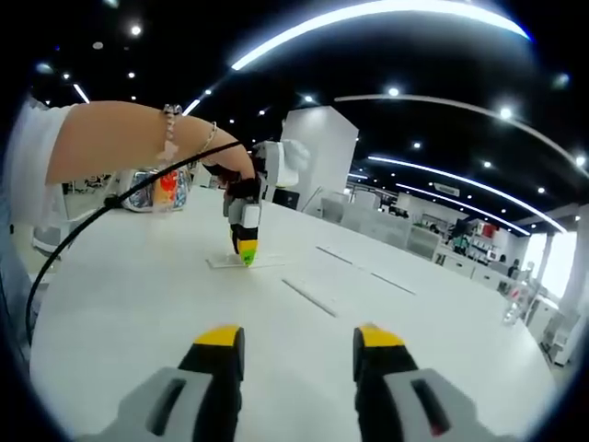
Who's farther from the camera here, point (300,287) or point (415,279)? Point (415,279)
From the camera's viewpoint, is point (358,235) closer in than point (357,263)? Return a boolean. False
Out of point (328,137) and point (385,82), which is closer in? Point (385,82)
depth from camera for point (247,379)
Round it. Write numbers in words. Eleven centimetres
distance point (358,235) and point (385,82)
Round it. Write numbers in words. Two hundred thirty-nine centimetres
